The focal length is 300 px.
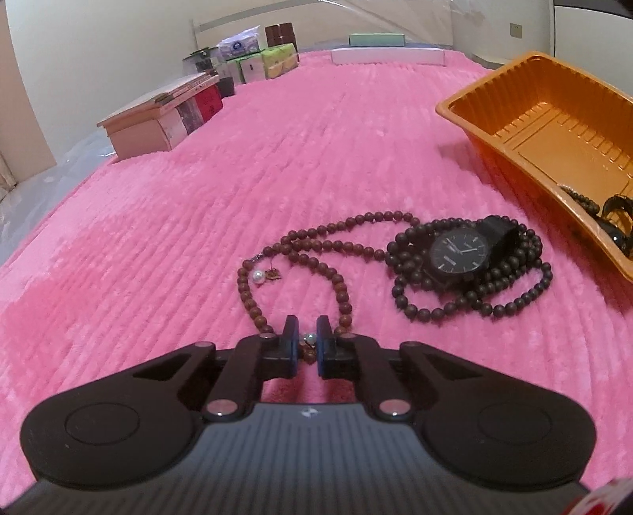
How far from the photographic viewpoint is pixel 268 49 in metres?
0.80

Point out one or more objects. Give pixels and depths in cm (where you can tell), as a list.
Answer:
- reddish-brown bead necklace (317, 246)
- black watch (459, 256): 16.2 cm
- pink bed cover (198, 198): 30.1 cm

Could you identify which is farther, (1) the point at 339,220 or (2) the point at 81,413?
(1) the point at 339,220

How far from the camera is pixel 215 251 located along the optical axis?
9.18 inches

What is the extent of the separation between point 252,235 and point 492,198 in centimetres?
21.4

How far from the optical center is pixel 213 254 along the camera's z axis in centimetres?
23.0

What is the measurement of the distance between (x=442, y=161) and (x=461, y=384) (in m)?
0.27

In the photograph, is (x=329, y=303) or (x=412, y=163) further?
(x=412, y=163)

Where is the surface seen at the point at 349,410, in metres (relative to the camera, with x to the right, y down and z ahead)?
(0.009, 0.036, 0.060)

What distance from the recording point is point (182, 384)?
0.219ft

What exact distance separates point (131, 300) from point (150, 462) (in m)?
0.20

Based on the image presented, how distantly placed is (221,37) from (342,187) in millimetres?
1875

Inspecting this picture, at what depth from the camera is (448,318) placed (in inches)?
6.14

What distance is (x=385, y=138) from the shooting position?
33.8cm

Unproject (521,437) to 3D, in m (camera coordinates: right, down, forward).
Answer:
(0.044, 0.039, 0.040)

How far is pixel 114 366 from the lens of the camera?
6.34 inches

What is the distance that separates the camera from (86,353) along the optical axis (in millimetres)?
171

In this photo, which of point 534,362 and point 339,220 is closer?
point 534,362
